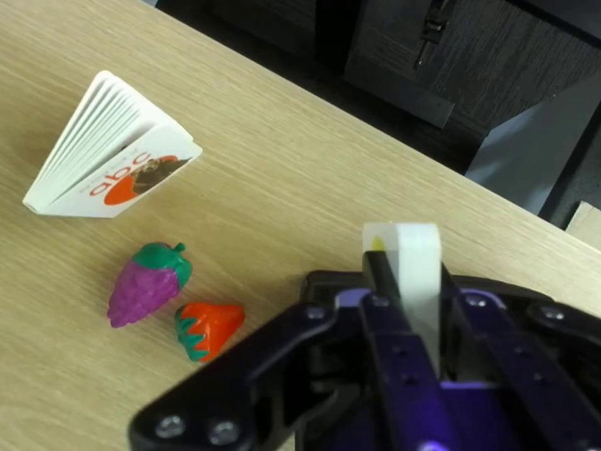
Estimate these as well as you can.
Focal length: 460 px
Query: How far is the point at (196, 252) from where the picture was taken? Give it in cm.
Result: 37.2
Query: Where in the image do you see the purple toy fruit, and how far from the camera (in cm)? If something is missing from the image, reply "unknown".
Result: (146, 285), 32.6 cm
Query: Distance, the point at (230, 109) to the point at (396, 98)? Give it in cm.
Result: 84.4
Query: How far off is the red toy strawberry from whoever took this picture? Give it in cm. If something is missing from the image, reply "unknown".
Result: 33.0
